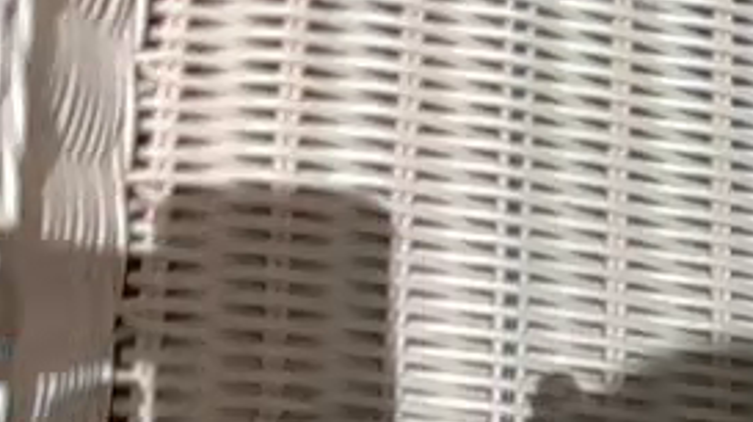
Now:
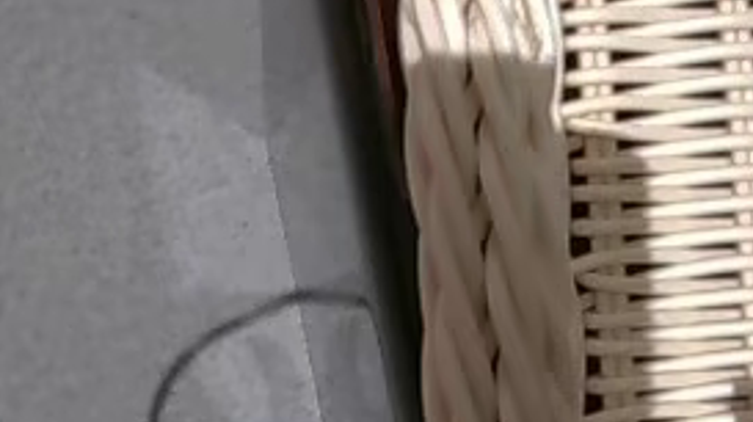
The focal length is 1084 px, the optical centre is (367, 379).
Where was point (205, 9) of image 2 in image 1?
out of view
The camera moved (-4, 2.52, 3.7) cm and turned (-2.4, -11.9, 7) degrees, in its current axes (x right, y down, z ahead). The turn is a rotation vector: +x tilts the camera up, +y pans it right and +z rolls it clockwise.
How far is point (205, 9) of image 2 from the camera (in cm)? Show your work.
Match in image 1: out of view, so can't triangulate
Estimated depth ≈ 53.9 cm
